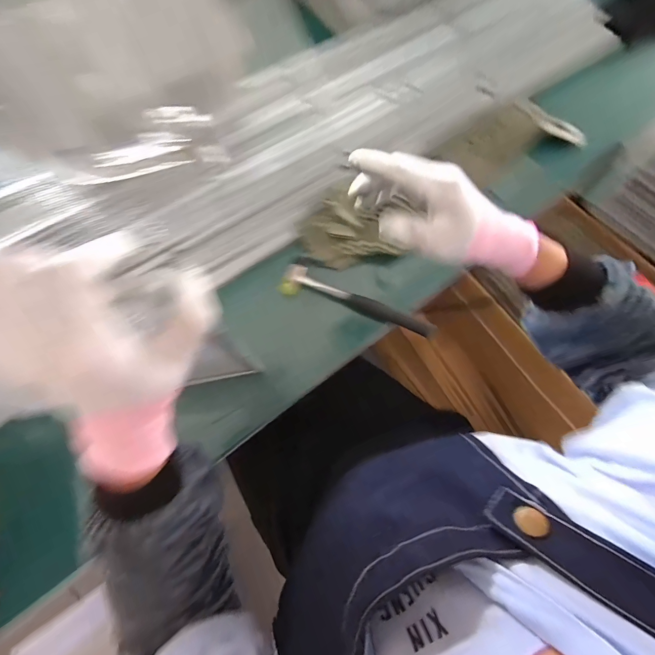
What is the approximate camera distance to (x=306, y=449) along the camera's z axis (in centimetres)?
54.9

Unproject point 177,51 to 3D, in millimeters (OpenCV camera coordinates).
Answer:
(-223, -408, 462)

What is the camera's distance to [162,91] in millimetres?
473

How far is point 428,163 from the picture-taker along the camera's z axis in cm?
27.8

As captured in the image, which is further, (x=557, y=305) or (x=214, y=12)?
(x=214, y=12)

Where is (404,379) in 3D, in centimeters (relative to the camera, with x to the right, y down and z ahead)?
(25.5, 17.5, 109.2)

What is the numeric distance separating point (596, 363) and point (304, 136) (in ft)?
1.727

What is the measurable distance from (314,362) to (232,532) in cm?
34.1

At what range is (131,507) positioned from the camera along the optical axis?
218 mm

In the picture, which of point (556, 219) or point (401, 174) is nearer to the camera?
point (401, 174)

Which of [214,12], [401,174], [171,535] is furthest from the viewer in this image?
[214,12]

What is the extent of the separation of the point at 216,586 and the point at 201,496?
0.320ft

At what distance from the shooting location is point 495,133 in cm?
57.1

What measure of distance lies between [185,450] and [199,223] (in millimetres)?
402

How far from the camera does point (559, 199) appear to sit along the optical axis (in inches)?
23.42

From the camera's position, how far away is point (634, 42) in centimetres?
73.9

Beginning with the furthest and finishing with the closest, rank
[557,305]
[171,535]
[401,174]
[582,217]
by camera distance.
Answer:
1. [582,217]
2. [557,305]
3. [401,174]
4. [171,535]

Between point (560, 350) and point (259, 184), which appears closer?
point (560, 350)

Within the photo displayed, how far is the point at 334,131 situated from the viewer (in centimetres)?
54.9

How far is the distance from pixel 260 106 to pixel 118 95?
0.208 metres

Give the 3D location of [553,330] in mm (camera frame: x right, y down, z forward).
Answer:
(232, 3, 341)

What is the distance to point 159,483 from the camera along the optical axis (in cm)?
23.2

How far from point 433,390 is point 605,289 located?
0.768m
